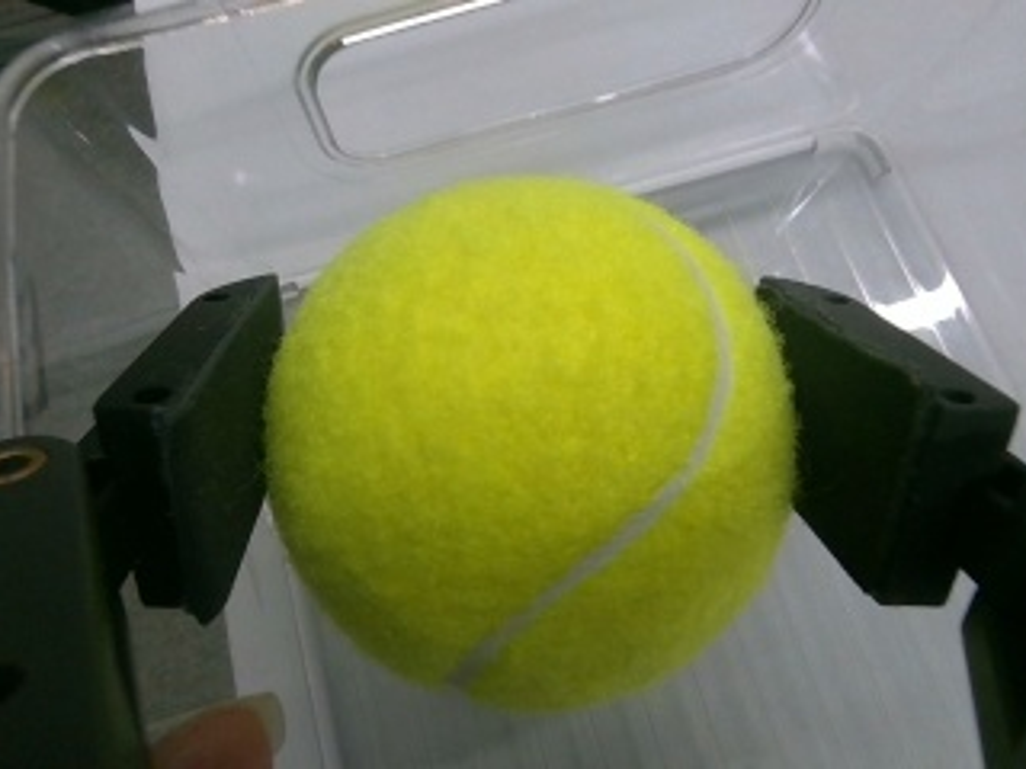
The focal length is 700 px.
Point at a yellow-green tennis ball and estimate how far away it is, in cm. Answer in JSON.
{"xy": [524, 559], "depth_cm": 7.7}
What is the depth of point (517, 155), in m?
0.166
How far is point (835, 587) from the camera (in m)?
0.136
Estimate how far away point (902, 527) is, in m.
0.079
